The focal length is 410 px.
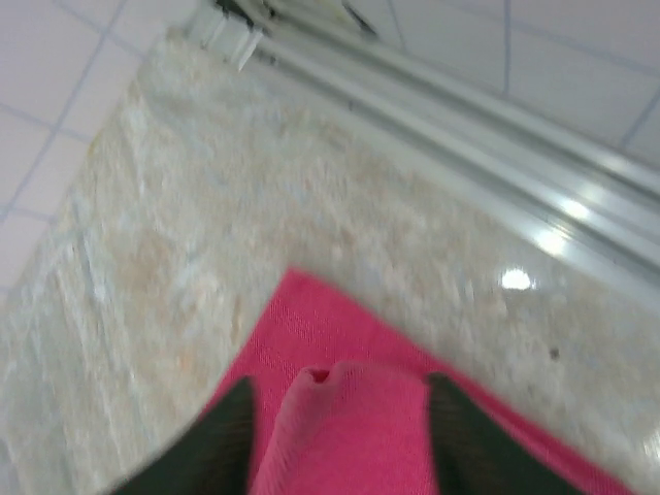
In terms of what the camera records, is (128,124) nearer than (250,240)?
No

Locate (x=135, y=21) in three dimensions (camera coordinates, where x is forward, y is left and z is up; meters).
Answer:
(0.297, 0.147, 0.169)

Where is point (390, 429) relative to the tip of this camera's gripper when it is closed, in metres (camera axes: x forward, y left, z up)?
(0.105, -0.026, -0.054)

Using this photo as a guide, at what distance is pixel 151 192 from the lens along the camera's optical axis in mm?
292

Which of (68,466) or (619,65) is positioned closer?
(619,65)

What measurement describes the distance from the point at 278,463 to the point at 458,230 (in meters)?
0.154

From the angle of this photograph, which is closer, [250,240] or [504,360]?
[504,360]

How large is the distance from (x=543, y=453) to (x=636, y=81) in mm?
158

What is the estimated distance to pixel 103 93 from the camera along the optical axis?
0.310 metres

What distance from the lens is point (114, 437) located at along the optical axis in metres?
0.272

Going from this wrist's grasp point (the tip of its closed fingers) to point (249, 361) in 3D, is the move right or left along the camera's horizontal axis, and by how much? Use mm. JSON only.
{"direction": "left", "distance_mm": 52}

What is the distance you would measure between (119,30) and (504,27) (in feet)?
0.871

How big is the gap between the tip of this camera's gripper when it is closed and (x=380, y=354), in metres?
0.117

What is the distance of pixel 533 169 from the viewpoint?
19.7cm

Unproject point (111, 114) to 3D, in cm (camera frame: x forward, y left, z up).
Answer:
(32.3, 17.9, 10.7)

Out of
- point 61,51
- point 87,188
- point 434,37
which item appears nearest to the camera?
point 434,37

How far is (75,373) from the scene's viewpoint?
29.7 cm

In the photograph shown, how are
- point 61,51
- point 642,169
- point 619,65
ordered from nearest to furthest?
point 619,65, point 642,169, point 61,51

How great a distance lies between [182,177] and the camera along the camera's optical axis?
28.2 cm

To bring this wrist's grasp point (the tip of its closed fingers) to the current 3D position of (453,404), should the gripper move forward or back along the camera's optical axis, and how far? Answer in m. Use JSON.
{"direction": "back", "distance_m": 0.019}

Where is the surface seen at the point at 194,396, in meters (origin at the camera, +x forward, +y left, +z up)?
(0.251, 0.087, -0.092)

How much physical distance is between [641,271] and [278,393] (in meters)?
0.186

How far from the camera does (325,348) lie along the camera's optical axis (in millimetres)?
221

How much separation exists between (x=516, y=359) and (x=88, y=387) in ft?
0.938

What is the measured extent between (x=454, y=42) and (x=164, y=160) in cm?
20.7

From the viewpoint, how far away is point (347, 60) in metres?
0.250

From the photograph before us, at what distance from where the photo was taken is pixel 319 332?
0.223 m
